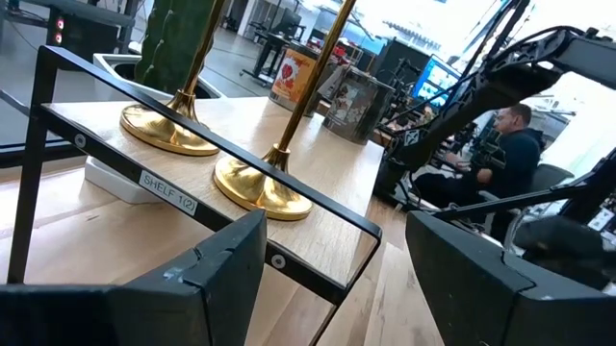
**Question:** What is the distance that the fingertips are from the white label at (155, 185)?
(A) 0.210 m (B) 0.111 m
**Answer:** (B)

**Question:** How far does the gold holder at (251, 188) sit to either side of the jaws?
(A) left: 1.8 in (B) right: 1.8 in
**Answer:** (A)

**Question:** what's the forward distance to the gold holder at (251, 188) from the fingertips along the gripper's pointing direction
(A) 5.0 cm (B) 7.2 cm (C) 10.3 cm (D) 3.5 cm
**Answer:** (B)

